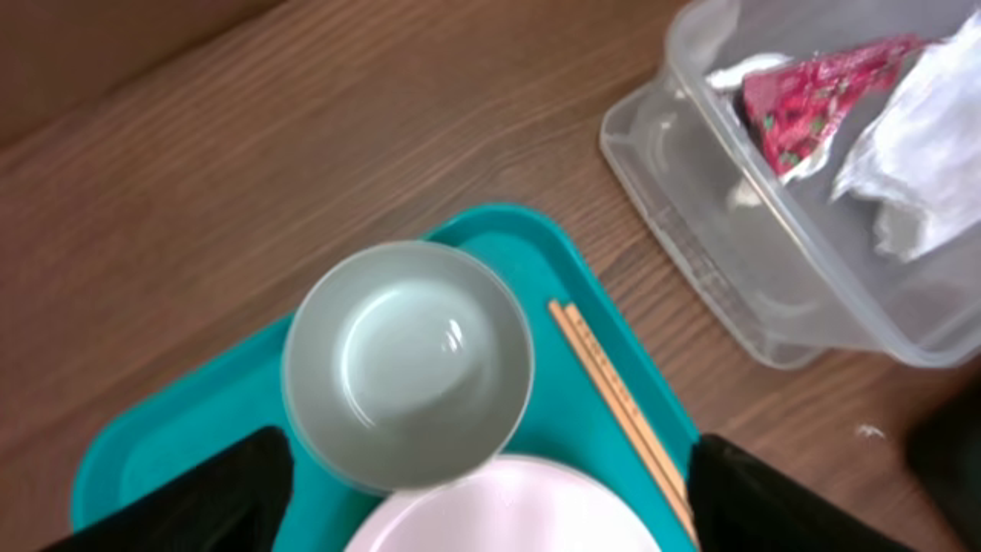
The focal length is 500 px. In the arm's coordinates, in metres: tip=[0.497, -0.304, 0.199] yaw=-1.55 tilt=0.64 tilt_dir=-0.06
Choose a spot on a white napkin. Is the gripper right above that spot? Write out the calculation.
White napkin: pixel (911, 167)
Going straight down, the gripper lands at: (469, 399)
Offset right in the picture ≈ 0.263 m
Offset up in the picture ≈ 0.138 m
Picture right, in the arm's axes = (cos(yaw), sin(yaw)) = (cos(-1.55), sin(-1.55)) = (0.021, -1.000)
Picture up, in the arm's axes = (-sin(yaw), cos(yaw)) = (1.000, 0.021)
Move = offset right × picture right + offset up × picture up = 0.263 × (0.021, -1.000) + 0.138 × (1.000, 0.021) = (0.144, -0.260) m
New position = tip + move = (0.497, -0.304) + (0.144, -0.260) = (0.641, -0.564) m
Distance to move = √(0.144² + (-0.260)²) = 0.297 m
Lined up (within 0.02 m)? 0.297 ≥ 0.02, so no
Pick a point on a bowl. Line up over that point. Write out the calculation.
Bowl: pixel (410, 358)
Going straight down, the gripper lands at: (469, 399)
Offset right in the picture ≈ -0.035 m
Offset up in the picture ≈ 0.022 m
Picture right, in the arm's axes = (cos(yaw), sin(yaw)) = (cos(-1.55), sin(-1.55)) = (0.021, -1.000)
Picture up, in the arm's axes = (-sin(yaw), cos(yaw)) = (1.000, 0.021)
Move = offset right × picture right + offset up × picture up = -0.035 × (0.021, -1.000) + 0.022 × (1.000, 0.021) = (0.021, 0.035) m
New position = tip + move = (0.497, -0.304) + (0.021, 0.035) = (0.518, -0.269) m
Distance to move = √(0.021² + 0.035²) = 0.041 m
Lined up before the move (within 0.02 m)? 0.041 ≥ 0.02, so no
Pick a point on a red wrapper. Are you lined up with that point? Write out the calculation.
Red wrapper: pixel (802, 97)
Going straight down, the gripper lands at: (469, 399)
Offset right in the picture ≈ 0.181 m
Offset up in the picture ≈ 0.166 m
Picture right, in the arm's axes = (cos(yaw), sin(yaw)) = (cos(-1.55), sin(-1.55)) = (0.021, -1.000)
Picture up, in the arm's axes = (-sin(yaw), cos(yaw)) = (1.000, 0.021)
Move = offset right × picture right + offset up × picture up = 0.181 × (0.021, -1.000) + 0.166 × (1.000, 0.021) = (0.170, -0.178) m
New position = tip + move = (0.497, -0.304) + (0.170, -0.178) = (0.667, -0.482) m
Distance to move = √(0.170² + (-0.178)²) = 0.246 m
Lined up (within 0.02 m)? 0.246 ≥ 0.02, so no
